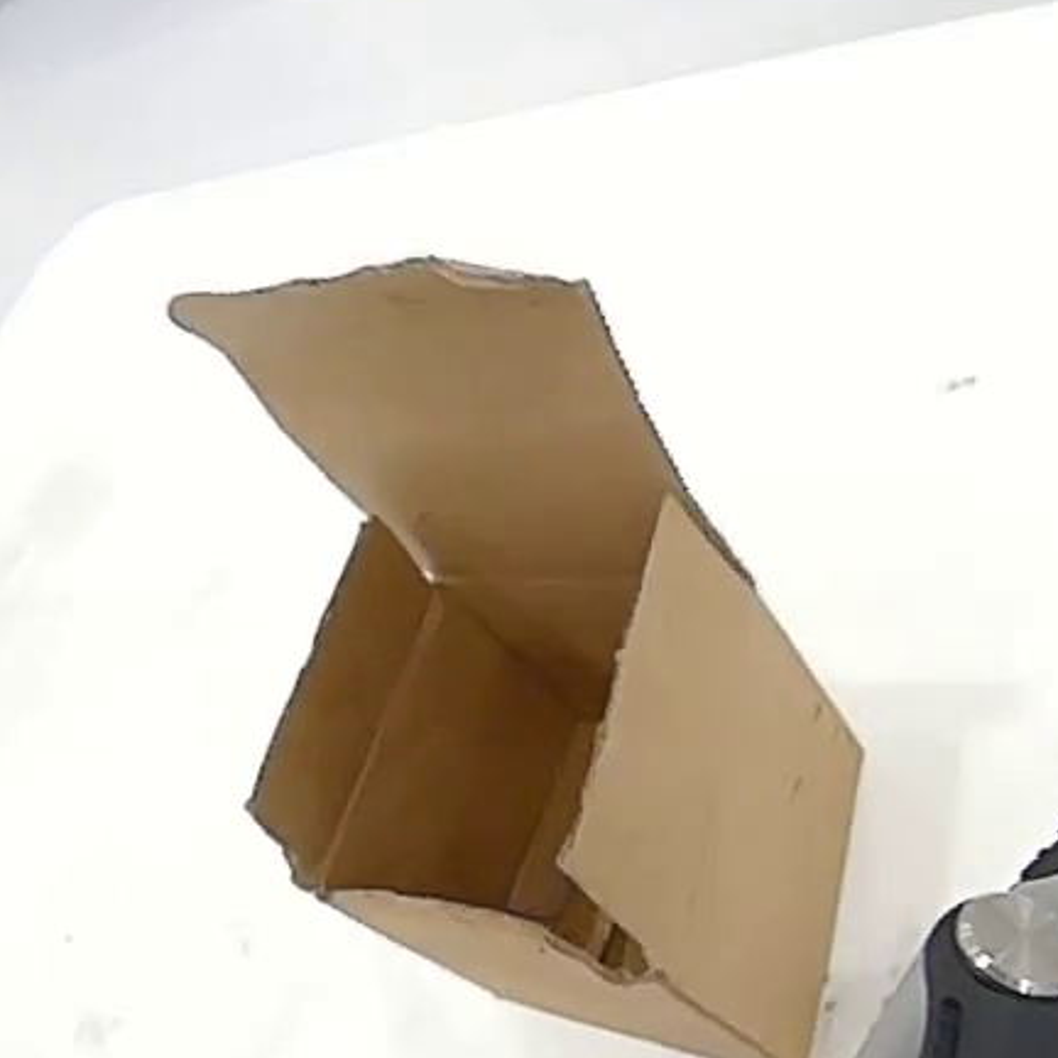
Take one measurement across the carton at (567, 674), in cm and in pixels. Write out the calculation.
Physical size ≈ 11.1 cm
Edge pixels: (279, 719), (792, 640)
Apparent size = sqrt((792 - 279)^2 + (719 - 640)^2) = 519 px
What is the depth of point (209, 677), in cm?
44.4
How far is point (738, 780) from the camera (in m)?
0.23
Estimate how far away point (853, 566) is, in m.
0.31
